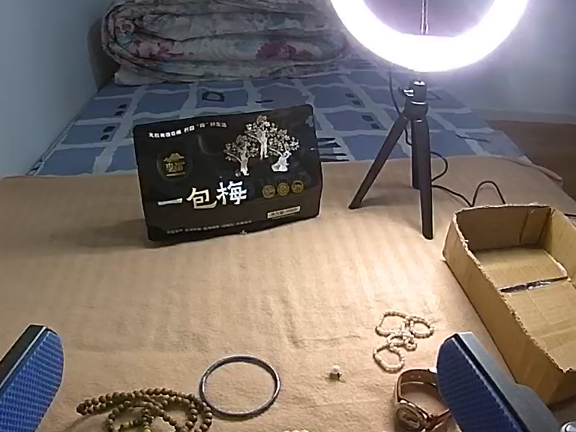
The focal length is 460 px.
Q1. To centre the cardboard box located at (571, 326) in the photo, should the cardboard box located at (571, 326) be slid right or left, as seen from the camera?
A1. left

Q2. From the camera's own point of view, is the cardboard box located at (571, 326) toward its left or right?
A2. right

